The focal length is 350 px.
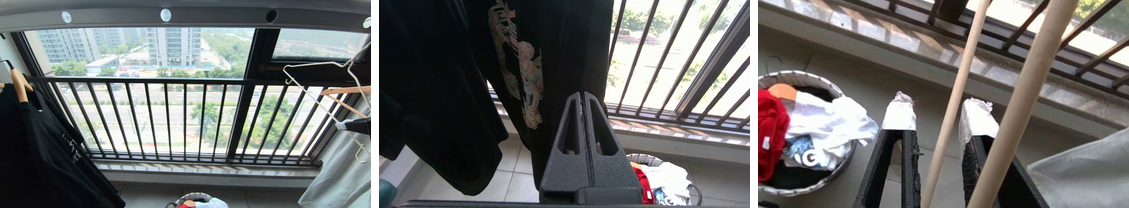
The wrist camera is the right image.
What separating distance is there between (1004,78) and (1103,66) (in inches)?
12.38

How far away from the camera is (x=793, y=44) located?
52.60 inches

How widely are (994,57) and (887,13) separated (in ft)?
1.20

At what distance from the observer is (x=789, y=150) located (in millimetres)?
914

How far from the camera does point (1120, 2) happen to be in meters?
0.90

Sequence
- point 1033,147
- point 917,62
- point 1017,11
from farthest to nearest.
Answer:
point 1033,147, point 917,62, point 1017,11

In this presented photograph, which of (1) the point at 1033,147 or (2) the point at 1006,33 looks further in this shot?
(1) the point at 1033,147

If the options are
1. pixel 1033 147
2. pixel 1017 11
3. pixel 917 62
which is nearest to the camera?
pixel 1017 11

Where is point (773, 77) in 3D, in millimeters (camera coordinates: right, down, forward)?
(-483, -77, 978)

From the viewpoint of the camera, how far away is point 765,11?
1149 mm

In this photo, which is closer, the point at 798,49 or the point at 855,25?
the point at 855,25

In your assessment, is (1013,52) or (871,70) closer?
(1013,52)

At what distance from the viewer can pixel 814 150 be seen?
932 mm

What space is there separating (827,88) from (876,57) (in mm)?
283

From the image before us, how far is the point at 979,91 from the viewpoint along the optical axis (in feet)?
4.12

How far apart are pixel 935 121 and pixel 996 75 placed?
310 millimetres

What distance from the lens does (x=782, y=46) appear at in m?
1.32

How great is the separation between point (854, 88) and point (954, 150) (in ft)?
1.46

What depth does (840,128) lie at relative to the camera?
0.95 meters

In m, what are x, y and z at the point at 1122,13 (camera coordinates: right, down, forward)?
(0.442, -0.224, 0.948)

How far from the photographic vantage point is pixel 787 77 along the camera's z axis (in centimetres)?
99.4

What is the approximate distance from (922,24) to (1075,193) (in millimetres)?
697

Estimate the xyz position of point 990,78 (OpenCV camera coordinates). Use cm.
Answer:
(14.5, -8.0, 117.0)
